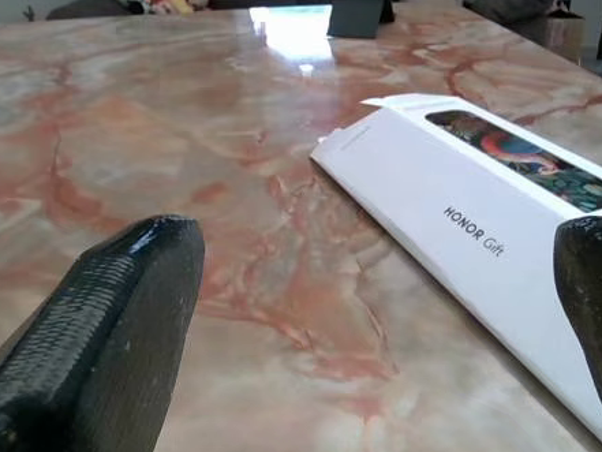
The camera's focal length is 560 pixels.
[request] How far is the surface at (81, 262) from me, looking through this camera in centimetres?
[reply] 7.6 centimetres or so.
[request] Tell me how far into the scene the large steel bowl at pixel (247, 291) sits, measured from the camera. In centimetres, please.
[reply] The camera can't see the large steel bowl from here.
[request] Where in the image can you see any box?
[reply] (512, 210)
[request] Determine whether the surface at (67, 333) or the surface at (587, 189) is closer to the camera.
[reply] The surface at (67, 333) is nearer.
